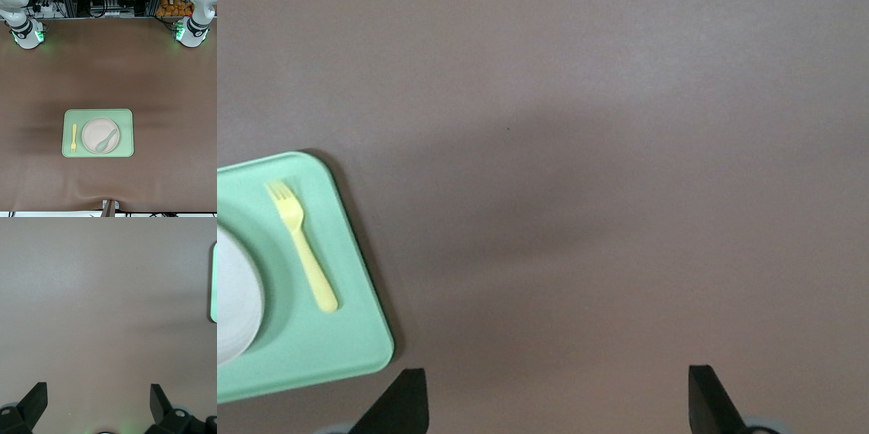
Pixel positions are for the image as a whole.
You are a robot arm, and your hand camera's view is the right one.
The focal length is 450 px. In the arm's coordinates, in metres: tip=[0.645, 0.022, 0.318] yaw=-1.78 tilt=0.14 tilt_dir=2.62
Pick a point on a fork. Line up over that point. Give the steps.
Fork: pixel (303, 243)
Going straight down, the gripper lands at: (587, 193)
Error right in the image: about -0.311 m
Error up in the image: about -0.052 m
Image right, in the arm's axes = (cos(yaw), sin(yaw)) = (cos(-1.78), sin(-1.78)) = (-0.208, -0.978)
Image up, in the arm's axes = (-sin(yaw), cos(yaw)) = (0.978, -0.208)
Move = error right * image right + error up * image up = -0.311 * (-0.208, -0.978) + (-0.052) * (0.978, -0.208) = (0.014, 0.315) m
Target = tip + move = (0.645, 0.022) + (0.014, 0.315) = (0.659, 0.337) m
Distance to move = sqrt(0.014^2 + 0.315^2) = 0.315 m
Lined up already (within 0.02 m)? 0.315 >= 0.02, so no
